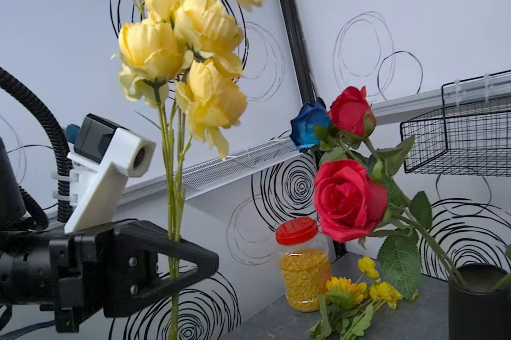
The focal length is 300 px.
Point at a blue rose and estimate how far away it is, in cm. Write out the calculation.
Pixel: (309, 122)
Edges: (301, 108), (319, 144)
Span in the image = √((319 - 301)² + (144 - 108)²) = 40 px
Real span ≈ 4.9 cm
Depth = focal length · real span / span in the image = 300 · 4.9 / 40 = 36.8 cm
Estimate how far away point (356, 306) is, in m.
0.718
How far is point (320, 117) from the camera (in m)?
0.377
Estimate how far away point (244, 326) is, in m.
0.780
